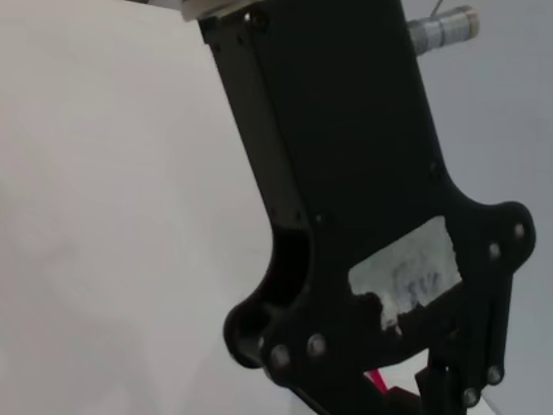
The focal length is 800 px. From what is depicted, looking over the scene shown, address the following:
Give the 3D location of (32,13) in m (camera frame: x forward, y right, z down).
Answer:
(0.666, -0.192, -0.152)

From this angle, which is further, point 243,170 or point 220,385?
point 243,170

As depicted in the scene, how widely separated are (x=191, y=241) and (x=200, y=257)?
0.047 feet

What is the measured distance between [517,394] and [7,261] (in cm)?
33.5

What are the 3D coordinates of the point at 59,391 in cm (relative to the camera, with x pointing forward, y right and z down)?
(40.5, -10.7, 9.2)

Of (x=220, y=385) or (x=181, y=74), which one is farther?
(x=181, y=74)

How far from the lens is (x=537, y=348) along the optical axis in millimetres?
521

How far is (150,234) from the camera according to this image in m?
0.52

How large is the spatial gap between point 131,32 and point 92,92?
115 millimetres

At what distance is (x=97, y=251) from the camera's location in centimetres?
49.0

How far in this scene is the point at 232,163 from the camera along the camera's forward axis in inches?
24.49

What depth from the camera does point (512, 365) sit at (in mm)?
537

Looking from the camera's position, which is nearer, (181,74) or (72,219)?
(72,219)

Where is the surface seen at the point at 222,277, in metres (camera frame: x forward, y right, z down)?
(0.517, -0.035, 0.045)

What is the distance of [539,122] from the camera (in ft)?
1.72

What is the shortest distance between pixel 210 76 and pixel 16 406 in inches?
15.31

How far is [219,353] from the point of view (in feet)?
1.53

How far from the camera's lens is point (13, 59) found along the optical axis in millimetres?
608

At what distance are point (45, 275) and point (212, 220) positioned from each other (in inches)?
5.21

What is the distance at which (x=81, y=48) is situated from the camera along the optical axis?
65.8 centimetres

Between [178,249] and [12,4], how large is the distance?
276 millimetres
